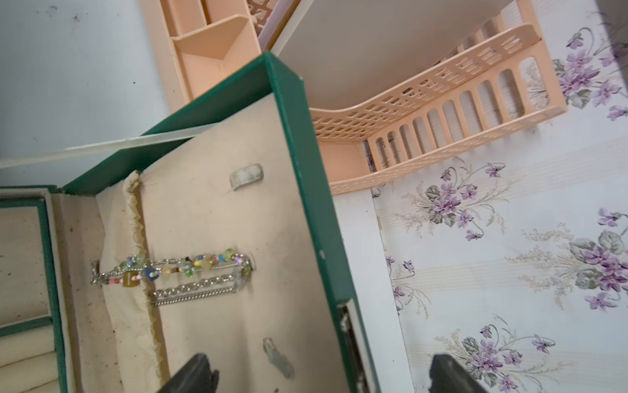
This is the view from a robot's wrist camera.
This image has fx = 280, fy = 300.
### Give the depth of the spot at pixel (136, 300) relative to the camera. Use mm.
165 millimetres

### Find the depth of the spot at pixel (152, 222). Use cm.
16.7 centimetres

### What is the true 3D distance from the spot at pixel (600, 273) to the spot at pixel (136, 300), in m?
0.489 metres

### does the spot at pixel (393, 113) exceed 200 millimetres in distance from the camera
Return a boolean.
true

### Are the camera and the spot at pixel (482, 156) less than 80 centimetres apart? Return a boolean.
true

